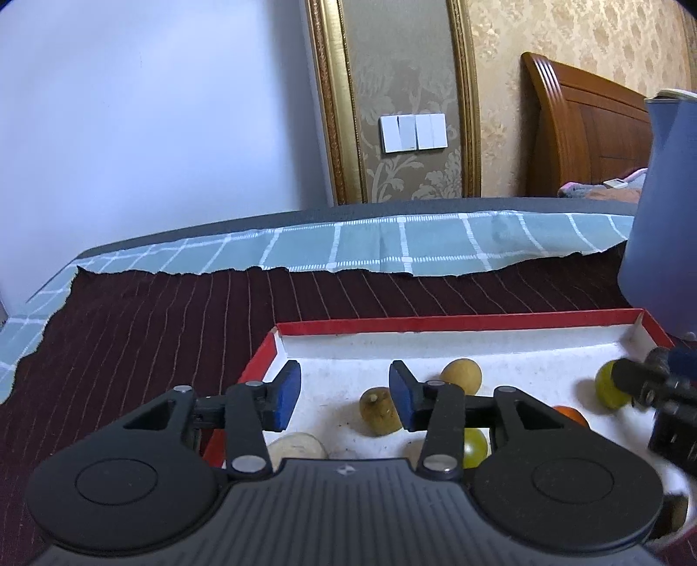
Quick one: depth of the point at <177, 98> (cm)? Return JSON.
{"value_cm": 62.4}
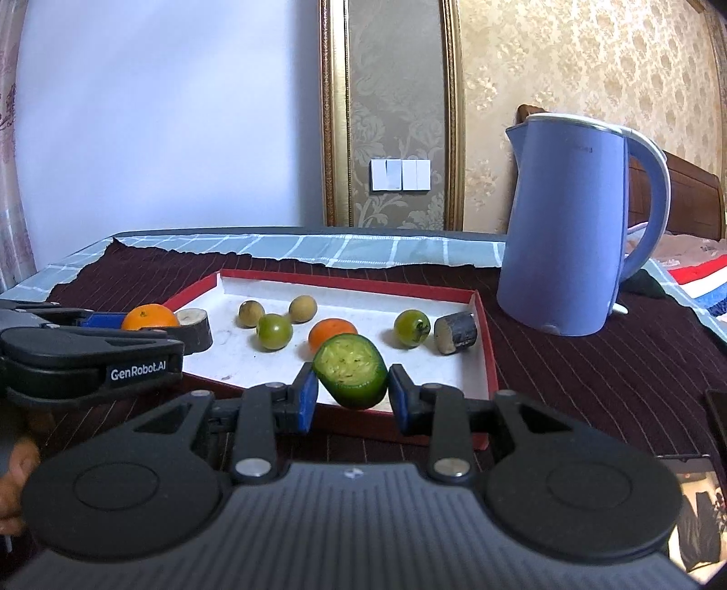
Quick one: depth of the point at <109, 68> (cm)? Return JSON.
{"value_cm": 74.5}
